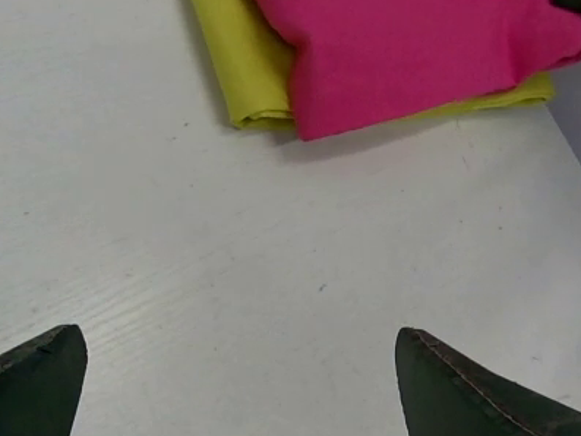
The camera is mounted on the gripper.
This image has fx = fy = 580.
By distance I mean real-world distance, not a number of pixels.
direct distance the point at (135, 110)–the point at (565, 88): 52.1 centimetres.
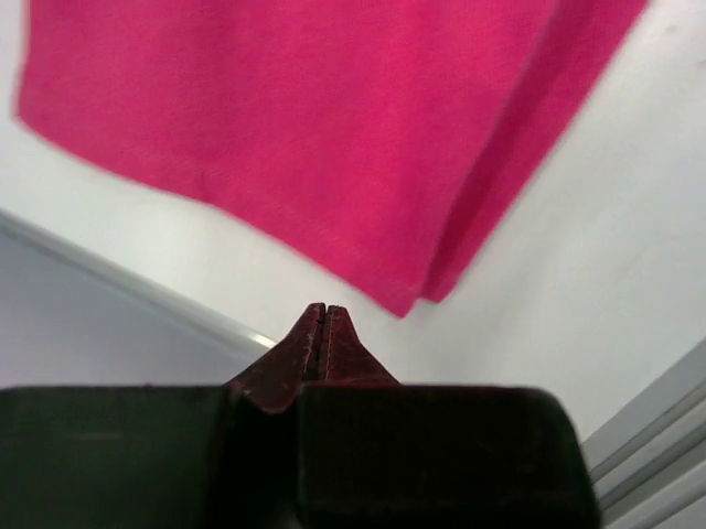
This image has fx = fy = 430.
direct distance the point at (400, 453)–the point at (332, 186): 16.6 centimetres.
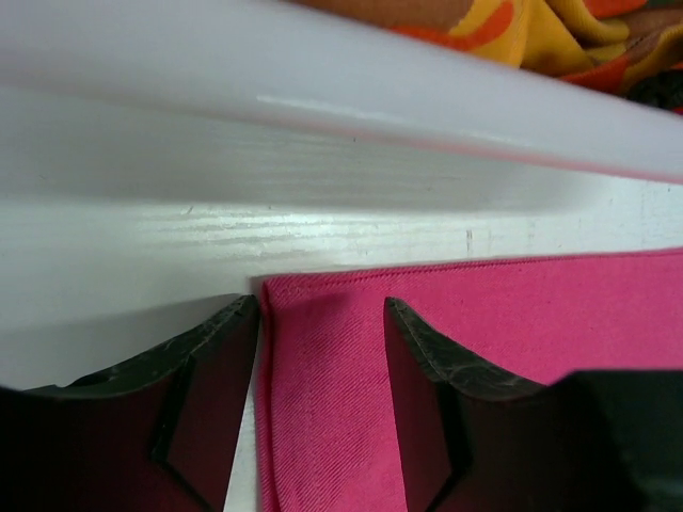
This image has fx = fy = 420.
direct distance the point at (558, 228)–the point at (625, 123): 17.3 centimetres.
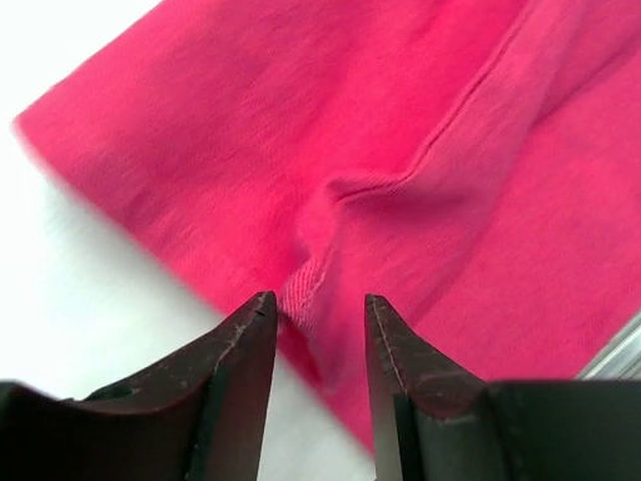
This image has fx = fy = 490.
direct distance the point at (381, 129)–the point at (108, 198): 11.0 centimetres.
